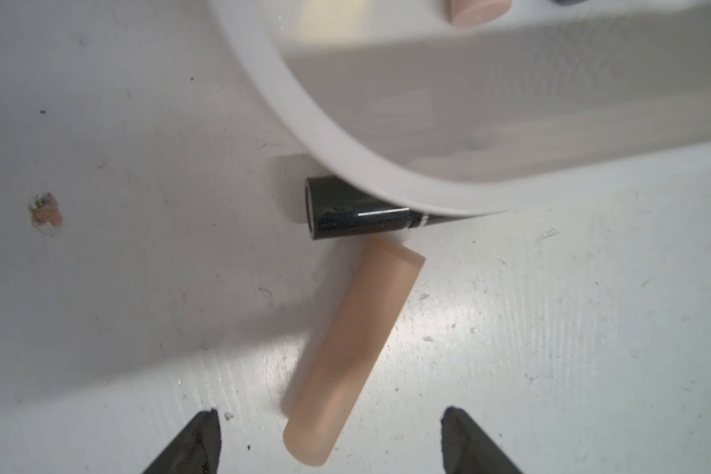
- lateral offset of the storage box @ column 475, row 125 from the gripper fingers? No need to be exact.
- 0.06 metres right, more or less.
- How much reach is still needed along the approach axis to get level with the black lipstick @ column 355, row 215? No need to be exact.
- About 0.04 metres along the axis.
- Tell me the along-axis distance from the gripper's tips to the storage box @ column 475, row 125. No need to be exact.
- Roughly 0.07 metres.
- For this frame, decide whether the end effector is aligned with the black lipstick @ column 355, row 215 to within 0.025 metres.
- no
- Report the storage box @ column 475, row 125's offset above or below the gripper's aim line in the gripper frame. No need to be exact.
- Offset is 0.07 metres up.
